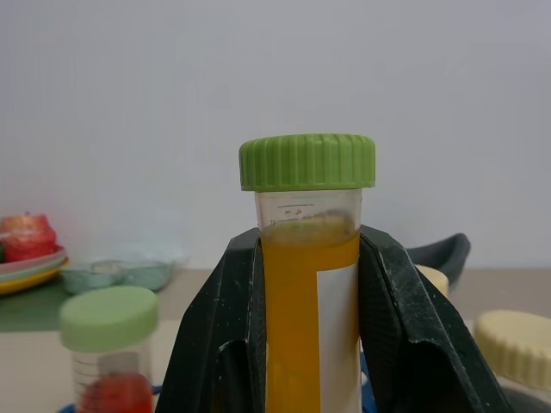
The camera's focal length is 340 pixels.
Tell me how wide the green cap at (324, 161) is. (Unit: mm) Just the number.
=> 11
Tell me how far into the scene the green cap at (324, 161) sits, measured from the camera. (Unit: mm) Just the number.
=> 70
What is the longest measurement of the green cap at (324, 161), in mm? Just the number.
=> 30
